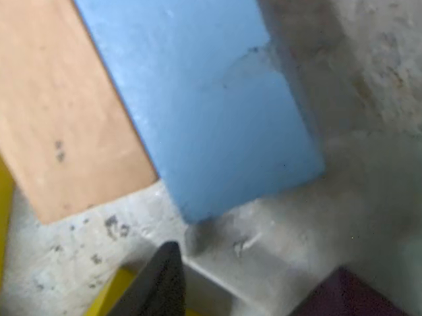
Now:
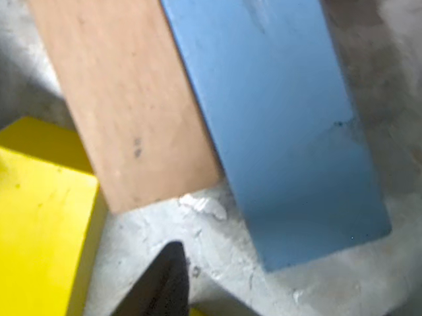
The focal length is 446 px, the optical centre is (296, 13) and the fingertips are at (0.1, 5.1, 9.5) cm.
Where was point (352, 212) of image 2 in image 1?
[281, 148]
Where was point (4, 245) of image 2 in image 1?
out of view
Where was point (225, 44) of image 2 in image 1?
out of view
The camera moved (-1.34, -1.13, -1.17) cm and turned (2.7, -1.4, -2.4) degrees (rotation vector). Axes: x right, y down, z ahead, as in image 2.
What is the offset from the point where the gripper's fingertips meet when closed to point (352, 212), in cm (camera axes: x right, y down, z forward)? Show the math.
Same point in image 1: (281, 148)
Lens distortion: small
Without the rotation = (281, 148) rotated by (-2.7, 1.4, 2.4) degrees = (286, 171)
Disparity in x = 286 − 352 = -66 px
Pixels from centre = 286 − 296 = -10 px
Depth = (focal length × move right − pixels from centre × move ahead) ÷ disparity = (446 × (-1.34) − (-10) × (-1.17)) ÷ (-66) = (-597.64 − 11.7) ÷ (-66) = -609.34 ÷ (-66) = 9.2 cm
Right of the camera ≈ 1.2 cm
Down from the camera ≈ 3.9 cm
From the fingertips = (right, down, depth) − fingertips = (1.2, 3.9, 9.2) − (0.1, 5.1, 9.5) = (1.1, -1.2, -0.3) cm
Would the fingertips close on that exact spot? maybe
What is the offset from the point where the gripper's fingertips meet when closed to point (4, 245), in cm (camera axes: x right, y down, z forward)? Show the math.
Same point in image 1: out of view, so can't triangulate
Estimated depth ≈ 9.5 cm
Right of the camera ≈ -6.3 cm
Down from the camera ≈ 4.6 cm
From the fingertips = (right, down, depth) − fingertips = (-6.3, 4.6, 9.5) − (0.1, 5.1, 9.5) = (-6.4, -0.5, 0.0) cm
Would the fingertips close on that exact spot? no
